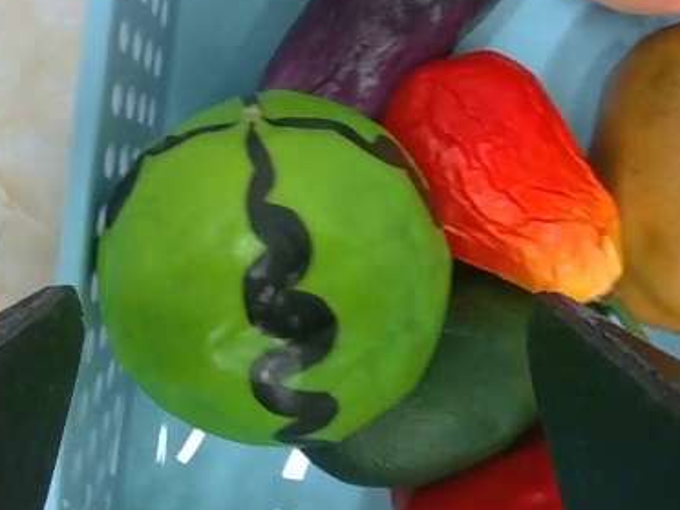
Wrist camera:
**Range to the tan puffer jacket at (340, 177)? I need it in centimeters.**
not visible

**So how far away from us is the surface at (158, 88) in this picture? I need it in centimeters.**
23.1

**Estimate the depth separation of the surface at (490, 194) relative to the surface at (286, 287). I need it in centimeters.**
5.5

**Give me the range from the camera to the glossy round green fruit at (273, 265). I need it in centimeters.**
14.9

